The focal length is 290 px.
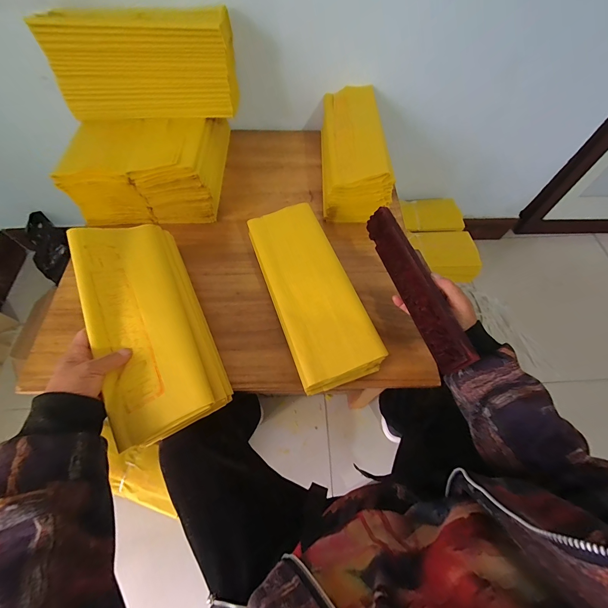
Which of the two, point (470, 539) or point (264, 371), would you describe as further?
point (264, 371)

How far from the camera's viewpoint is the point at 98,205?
1.810 ft

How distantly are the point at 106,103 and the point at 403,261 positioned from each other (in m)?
0.654

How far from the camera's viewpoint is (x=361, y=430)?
856 millimetres

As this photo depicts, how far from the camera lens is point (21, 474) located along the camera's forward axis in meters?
0.253

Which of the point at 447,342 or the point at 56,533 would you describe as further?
the point at 447,342

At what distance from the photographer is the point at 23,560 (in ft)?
0.724

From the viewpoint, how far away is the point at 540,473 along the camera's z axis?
0.304m

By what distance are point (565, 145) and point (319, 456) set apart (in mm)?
1145

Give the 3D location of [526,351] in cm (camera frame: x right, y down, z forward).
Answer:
(75.4, 16.0, 99.4)

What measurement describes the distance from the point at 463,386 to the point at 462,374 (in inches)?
0.58

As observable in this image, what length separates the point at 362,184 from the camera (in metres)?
0.557

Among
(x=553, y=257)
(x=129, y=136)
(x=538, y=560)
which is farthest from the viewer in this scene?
(x=553, y=257)

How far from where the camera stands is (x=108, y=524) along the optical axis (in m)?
0.282

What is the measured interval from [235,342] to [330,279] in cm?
19.4

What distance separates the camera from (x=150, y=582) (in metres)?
0.697

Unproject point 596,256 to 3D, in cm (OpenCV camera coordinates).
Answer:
(116.2, -18.7, 116.5)

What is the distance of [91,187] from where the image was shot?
518 mm

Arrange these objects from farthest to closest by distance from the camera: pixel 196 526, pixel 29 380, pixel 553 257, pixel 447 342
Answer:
1. pixel 553 257
2. pixel 29 380
3. pixel 196 526
4. pixel 447 342

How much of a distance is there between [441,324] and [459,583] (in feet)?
0.766

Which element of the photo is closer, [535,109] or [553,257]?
[535,109]

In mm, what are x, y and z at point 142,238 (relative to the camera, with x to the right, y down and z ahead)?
(-245, -99, 443)

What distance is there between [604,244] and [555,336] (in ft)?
1.354
